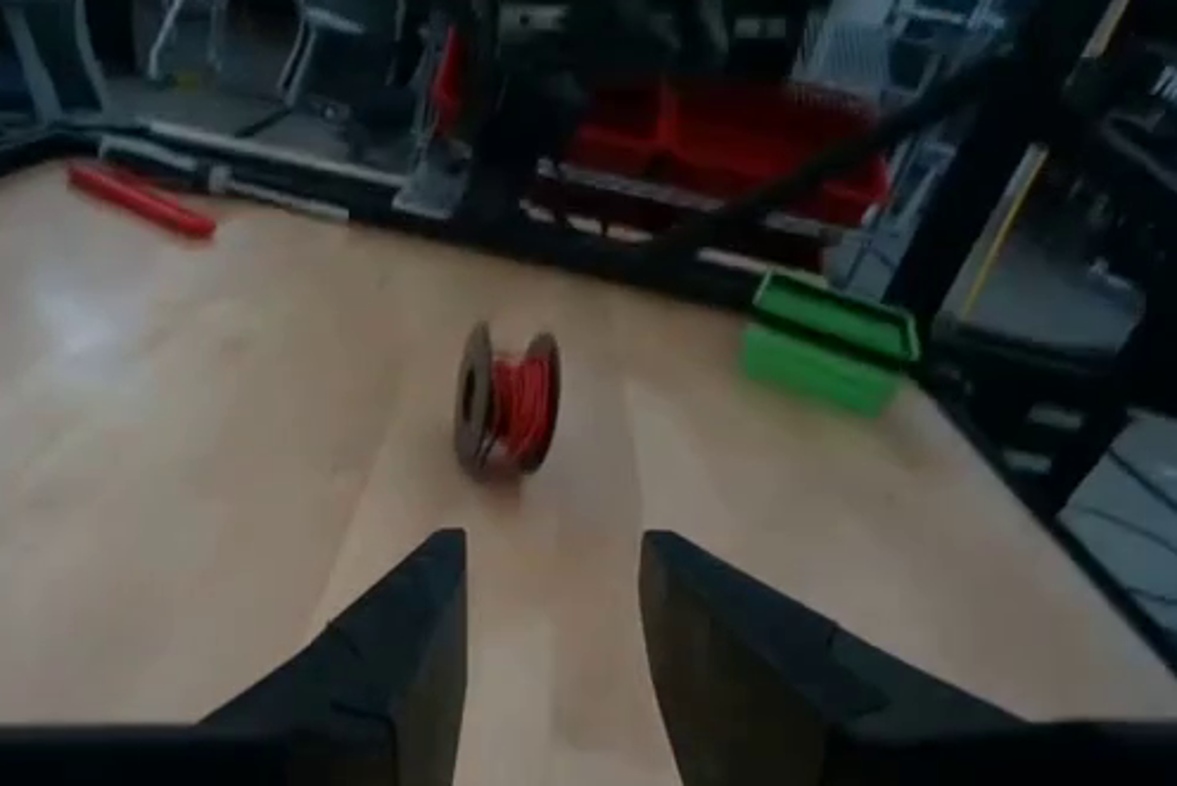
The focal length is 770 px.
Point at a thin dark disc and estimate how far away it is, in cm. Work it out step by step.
Pixel: (473, 381)
Endpoints: (469, 470), (480, 323)
Apparent span = √((480 - 469)² + (470 - 323)²) = 147 px
Actual span ≈ 7.0 cm
Depth = focal length × actual span / apparent span = 770 × 7.0 / 147 = 36.7 cm
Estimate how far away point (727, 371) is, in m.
0.540
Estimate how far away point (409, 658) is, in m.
0.068
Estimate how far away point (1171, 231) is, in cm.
61.0
